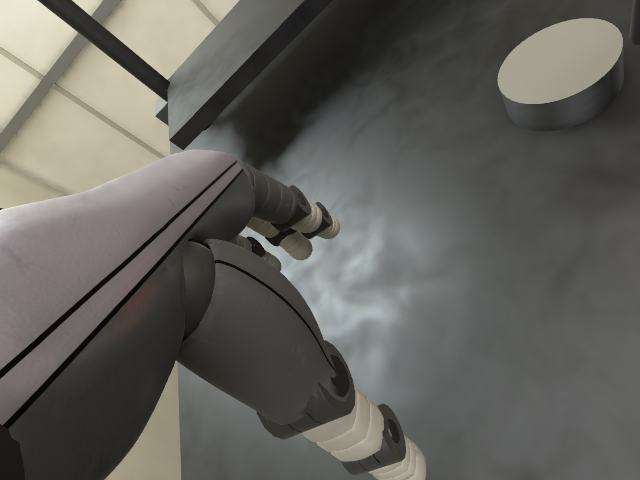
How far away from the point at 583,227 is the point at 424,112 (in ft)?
0.801

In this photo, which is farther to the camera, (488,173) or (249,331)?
(488,173)

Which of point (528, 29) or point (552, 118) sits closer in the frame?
point (552, 118)

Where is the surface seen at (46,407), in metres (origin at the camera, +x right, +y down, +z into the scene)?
(-0.033, 0.020, 0.044)

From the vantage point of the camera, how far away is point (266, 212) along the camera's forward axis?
146mm

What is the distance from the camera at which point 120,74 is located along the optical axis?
166.2cm

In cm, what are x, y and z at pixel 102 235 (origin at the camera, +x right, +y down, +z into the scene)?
(-3.5, -0.1, 5.9)

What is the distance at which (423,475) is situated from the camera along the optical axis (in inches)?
4.87

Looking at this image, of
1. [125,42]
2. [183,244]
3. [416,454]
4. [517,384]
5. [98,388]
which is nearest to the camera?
[98,388]

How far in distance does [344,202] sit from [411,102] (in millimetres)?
164

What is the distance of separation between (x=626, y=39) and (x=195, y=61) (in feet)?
2.335

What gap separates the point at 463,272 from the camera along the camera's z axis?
1.160 ft

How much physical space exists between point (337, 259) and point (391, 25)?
420 mm

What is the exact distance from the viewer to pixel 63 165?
186.6cm

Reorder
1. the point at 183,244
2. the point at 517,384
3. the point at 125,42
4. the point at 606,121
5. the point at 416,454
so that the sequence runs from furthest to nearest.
the point at 125,42, the point at 606,121, the point at 517,384, the point at 416,454, the point at 183,244

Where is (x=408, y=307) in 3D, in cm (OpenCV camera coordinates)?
(8.9, 6.8, 37.2)

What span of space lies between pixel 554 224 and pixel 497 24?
0.979ft

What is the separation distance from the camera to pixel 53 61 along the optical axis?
155.6cm

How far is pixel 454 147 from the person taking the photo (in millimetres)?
424

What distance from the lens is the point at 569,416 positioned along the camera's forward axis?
0.859 feet

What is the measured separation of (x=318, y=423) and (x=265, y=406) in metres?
0.017

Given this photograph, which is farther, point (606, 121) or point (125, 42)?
point (125, 42)

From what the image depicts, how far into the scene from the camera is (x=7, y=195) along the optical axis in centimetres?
168.6
